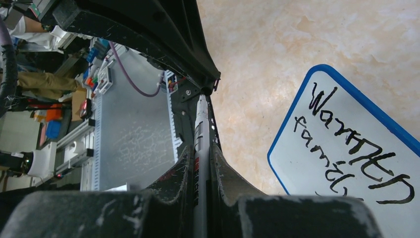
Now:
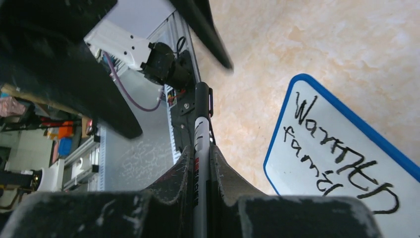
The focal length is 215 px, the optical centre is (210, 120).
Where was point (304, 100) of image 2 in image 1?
[322, 91]
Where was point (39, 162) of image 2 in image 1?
[26, 144]
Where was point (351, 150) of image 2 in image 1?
[368, 142]
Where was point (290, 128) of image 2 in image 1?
[303, 118]
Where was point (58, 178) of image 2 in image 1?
[50, 161]
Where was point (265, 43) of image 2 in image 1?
[272, 32]
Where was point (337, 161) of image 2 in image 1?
[350, 152]
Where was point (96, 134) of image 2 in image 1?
[91, 117]
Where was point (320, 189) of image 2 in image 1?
[328, 179]
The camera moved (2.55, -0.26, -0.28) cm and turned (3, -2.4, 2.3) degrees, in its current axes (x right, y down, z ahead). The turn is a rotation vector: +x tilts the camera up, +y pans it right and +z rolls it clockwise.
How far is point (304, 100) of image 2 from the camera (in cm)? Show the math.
Match in image 1: (322, 91)
Lens distortion: small
Corrected for the turn = (322, 91) rotated by (-3, 2.4, -2.3) degrees = (332, 97)
Shift in x = 332 - 304 = 28 px
Pixels from centre = 332 - 210 = 122 px
Depth = (focal length * move right - pixels from centre * move ahead) / shift = (215 * 2.55 - 122 * (-0.28)) / 28 = (548.25 - (-34.16)) / 28 = 582.41 / 28 = 20.8 cm
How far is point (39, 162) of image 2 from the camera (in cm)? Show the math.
Match in image 1: (26, 144)
Lens distortion: small
Corrected for the turn = (26, 144) rotated by (-3, 2.4, -2.3) degrees = (41, 161)
Shift in x = 41 - 39 = 2 px, too small to triangulate
Depth by eye: about 333.7 cm
